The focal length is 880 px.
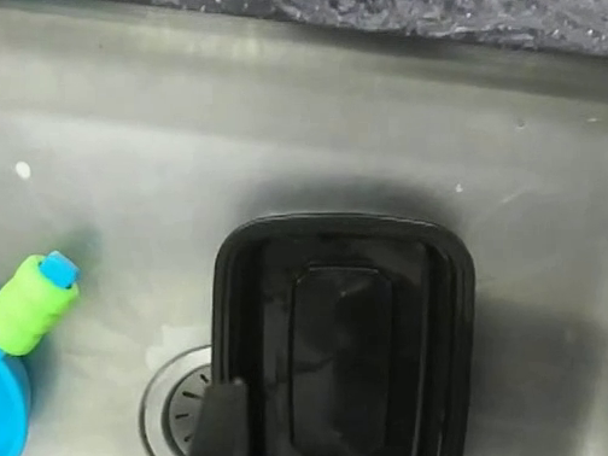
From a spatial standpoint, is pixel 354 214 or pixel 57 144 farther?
pixel 57 144

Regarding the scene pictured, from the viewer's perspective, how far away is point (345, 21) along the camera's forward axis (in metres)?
0.381

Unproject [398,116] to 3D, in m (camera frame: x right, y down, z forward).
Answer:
(0.056, -0.065, 0.527)

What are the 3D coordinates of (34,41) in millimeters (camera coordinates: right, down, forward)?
(-154, -106, 527)

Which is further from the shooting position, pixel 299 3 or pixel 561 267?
pixel 561 267

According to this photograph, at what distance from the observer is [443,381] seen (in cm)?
54.0

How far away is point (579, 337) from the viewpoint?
557mm

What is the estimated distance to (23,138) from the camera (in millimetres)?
542

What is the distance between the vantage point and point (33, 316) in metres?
0.516

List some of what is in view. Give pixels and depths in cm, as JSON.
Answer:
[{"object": "sink", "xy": [101, 148], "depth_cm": 54.1}, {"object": "drain", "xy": [171, 404], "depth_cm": 58.5}]

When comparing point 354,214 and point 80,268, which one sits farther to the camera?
point 80,268

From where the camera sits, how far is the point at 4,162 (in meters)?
0.546

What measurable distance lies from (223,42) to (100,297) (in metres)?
0.178

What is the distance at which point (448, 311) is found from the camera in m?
0.522

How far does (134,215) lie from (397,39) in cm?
19.0

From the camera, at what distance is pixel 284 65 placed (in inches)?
20.58

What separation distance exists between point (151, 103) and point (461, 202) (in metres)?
0.194

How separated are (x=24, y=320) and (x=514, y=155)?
30.4 cm
